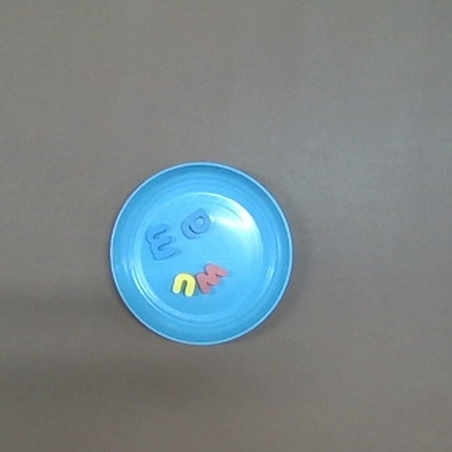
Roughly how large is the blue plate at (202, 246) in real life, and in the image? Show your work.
Physical size ≈ 19.6 cm
Edges: (200, 163), (200, 344)
Size in pixels = 344 − 163 = 181 px
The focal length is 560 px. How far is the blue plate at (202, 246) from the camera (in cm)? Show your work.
Depth = focal length × physical size ÷ size in pixels = 560 × 19.6 ÷ 181 = 60.6 cm
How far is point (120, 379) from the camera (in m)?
0.642
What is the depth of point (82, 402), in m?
0.646
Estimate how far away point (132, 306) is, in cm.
61.0
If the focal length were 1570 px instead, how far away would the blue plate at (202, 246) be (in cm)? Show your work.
Depth = focal length × physical size ÷ size in pixels = 1570 × 19.6 ÷ 181 = 170.0 cm
